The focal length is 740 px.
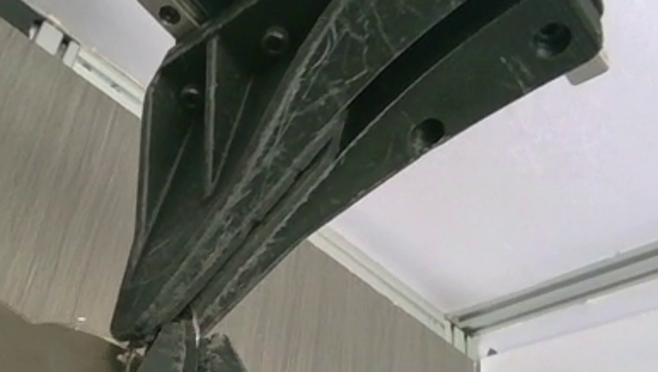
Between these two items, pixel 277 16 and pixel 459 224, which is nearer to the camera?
pixel 277 16

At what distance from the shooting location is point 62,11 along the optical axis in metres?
0.691

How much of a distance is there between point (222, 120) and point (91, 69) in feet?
1.830

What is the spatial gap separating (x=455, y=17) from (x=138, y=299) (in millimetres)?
93

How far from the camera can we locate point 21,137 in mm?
570

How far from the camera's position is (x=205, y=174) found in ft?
0.567

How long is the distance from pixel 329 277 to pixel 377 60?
2.137 ft

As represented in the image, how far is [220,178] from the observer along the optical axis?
0.559ft

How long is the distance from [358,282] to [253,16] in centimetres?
67.7

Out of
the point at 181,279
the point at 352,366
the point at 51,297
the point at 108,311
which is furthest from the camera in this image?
the point at 352,366

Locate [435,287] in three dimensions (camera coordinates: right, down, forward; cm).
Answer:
(13.4, 13.2, 97.7)

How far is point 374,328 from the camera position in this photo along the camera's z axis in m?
0.828

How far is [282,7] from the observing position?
181 mm

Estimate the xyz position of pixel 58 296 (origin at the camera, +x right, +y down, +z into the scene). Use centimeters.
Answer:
(-20.4, 8.2, 53.1)

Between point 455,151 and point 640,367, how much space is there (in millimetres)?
319

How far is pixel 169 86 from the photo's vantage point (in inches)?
7.84

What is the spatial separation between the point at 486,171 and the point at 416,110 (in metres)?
0.677

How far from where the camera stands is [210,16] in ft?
0.669

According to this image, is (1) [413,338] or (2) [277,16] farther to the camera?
(1) [413,338]

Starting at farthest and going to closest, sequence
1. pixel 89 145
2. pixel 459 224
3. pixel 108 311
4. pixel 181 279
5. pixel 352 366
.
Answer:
1. pixel 459 224
2. pixel 352 366
3. pixel 89 145
4. pixel 108 311
5. pixel 181 279

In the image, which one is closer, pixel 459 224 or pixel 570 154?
pixel 570 154

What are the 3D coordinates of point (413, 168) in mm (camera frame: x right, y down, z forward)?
(89, -18, 837)

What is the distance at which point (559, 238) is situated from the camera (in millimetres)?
906
